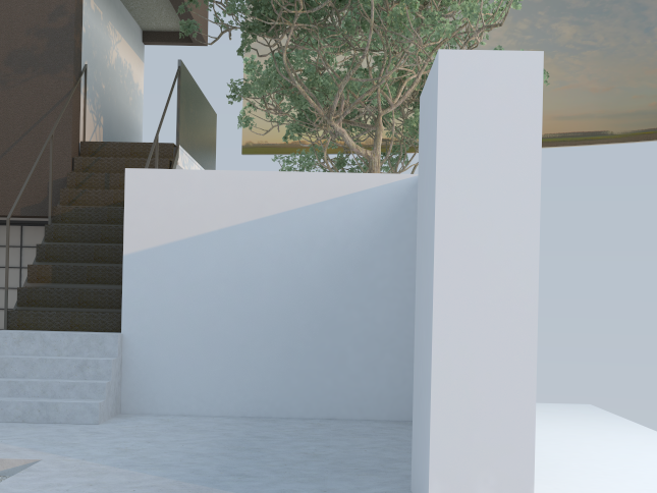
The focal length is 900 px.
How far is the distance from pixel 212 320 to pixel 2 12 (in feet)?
16.2

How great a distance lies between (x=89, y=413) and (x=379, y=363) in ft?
8.48

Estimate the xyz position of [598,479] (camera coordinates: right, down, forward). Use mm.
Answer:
(2868, 2472, 9441)

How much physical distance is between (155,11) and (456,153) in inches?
390

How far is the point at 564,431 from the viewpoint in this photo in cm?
1308

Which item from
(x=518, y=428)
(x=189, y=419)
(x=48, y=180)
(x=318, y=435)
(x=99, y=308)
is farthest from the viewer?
(x=48, y=180)

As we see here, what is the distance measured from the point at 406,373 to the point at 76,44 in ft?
18.5

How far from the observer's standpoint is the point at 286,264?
26.9ft

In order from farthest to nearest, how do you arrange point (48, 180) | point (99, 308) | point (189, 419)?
1. point (48, 180)
2. point (99, 308)
3. point (189, 419)

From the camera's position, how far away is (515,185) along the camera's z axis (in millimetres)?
4187

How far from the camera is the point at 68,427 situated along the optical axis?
719cm

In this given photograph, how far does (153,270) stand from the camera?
822 centimetres

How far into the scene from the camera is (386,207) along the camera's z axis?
8233 millimetres

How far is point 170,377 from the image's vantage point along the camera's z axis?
815 centimetres

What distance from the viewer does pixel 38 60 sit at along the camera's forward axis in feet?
34.5

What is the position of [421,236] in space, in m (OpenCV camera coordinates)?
(0.50, -0.05, 4.87)

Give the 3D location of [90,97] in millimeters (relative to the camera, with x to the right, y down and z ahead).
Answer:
(-2941, -1835, 11210)

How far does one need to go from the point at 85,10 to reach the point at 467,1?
4.53m

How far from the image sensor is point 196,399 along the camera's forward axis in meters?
8.14

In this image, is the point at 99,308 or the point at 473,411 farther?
the point at 99,308

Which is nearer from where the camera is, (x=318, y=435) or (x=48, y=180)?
(x=318, y=435)

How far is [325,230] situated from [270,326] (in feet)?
3.31

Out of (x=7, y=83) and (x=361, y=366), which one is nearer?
(x=361, y=366)
